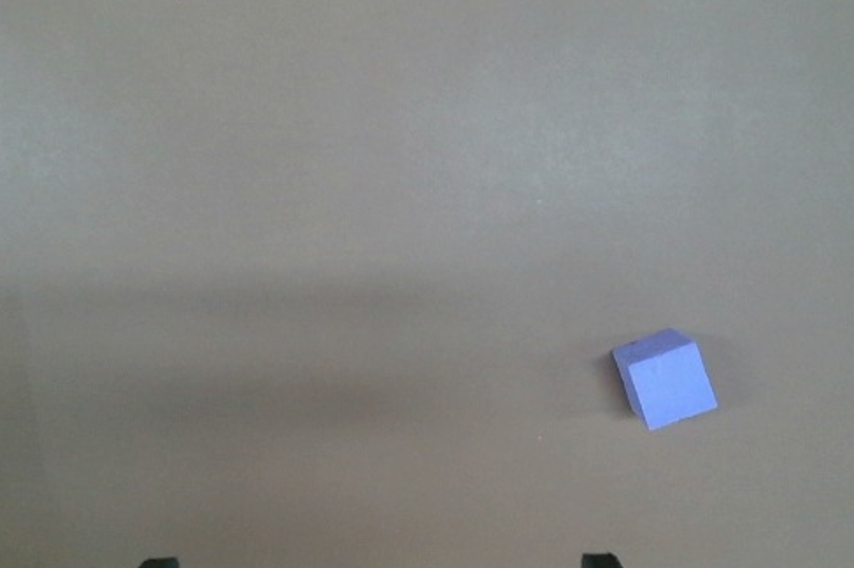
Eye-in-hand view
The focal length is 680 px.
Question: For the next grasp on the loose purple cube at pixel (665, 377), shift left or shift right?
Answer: right

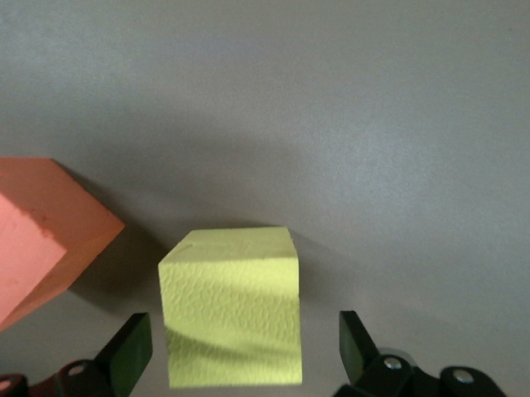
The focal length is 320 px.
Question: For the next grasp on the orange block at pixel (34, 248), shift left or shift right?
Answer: left

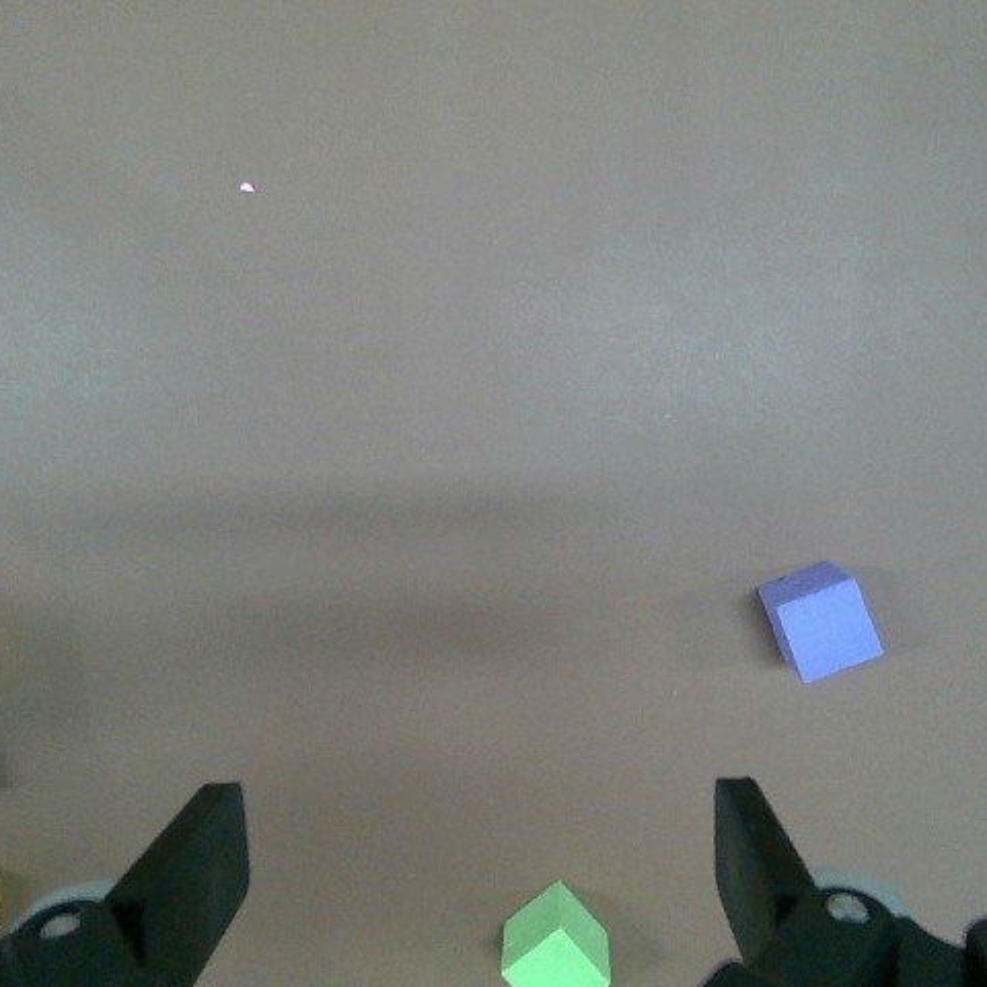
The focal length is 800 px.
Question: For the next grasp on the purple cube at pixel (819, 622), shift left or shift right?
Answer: right

